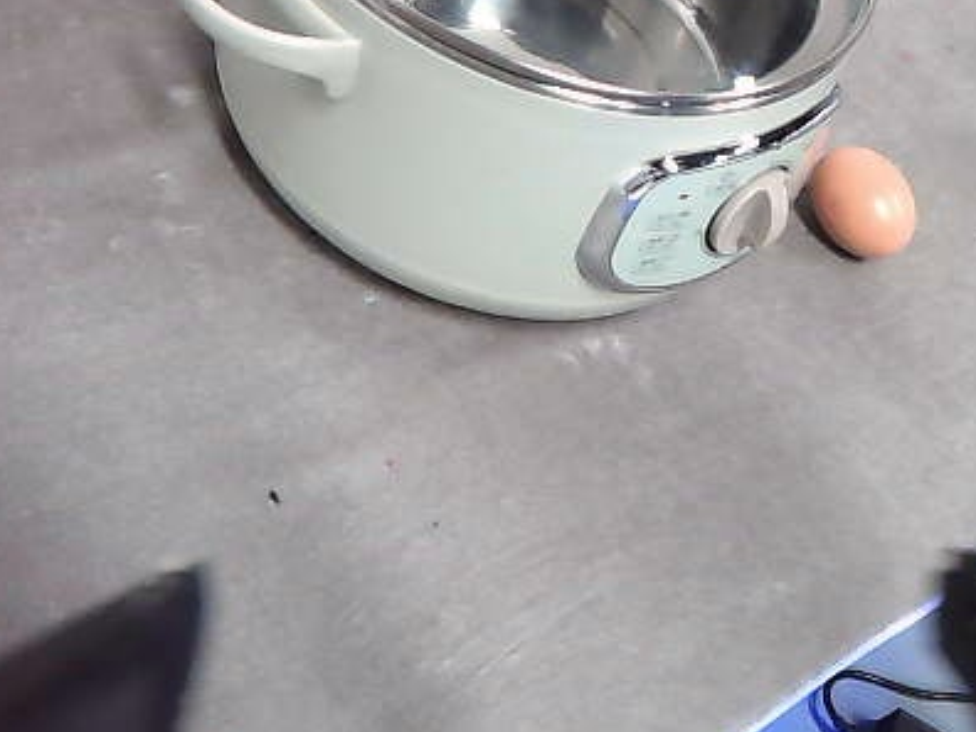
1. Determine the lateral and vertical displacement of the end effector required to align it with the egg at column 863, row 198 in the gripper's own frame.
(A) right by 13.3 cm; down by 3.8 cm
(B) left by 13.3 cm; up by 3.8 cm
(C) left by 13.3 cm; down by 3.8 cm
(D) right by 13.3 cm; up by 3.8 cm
A
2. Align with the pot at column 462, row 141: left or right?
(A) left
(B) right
A
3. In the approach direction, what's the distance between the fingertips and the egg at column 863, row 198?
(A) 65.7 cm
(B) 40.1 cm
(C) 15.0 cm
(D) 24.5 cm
B
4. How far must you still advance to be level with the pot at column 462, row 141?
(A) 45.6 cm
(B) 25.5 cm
B
